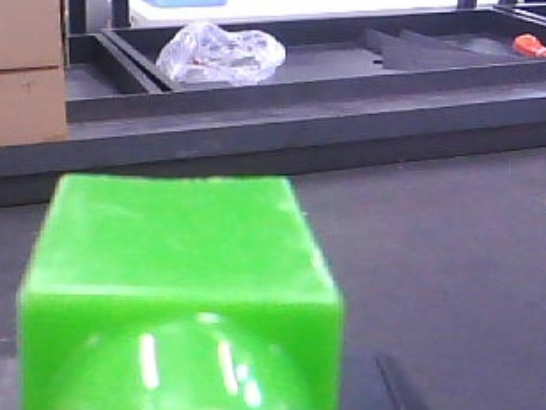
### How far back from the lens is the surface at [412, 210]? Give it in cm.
Approx. 104.8 cm.

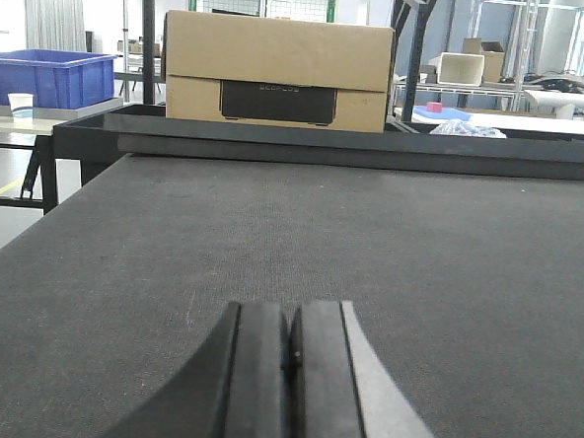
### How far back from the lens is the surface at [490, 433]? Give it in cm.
Approx. 32.9 cm.

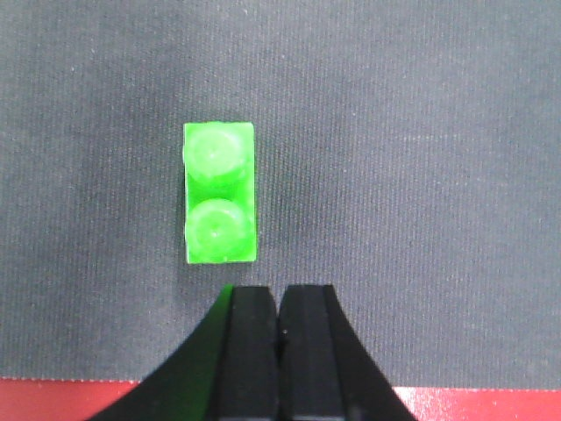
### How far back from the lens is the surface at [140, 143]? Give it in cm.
Approx. 21.9 cm.

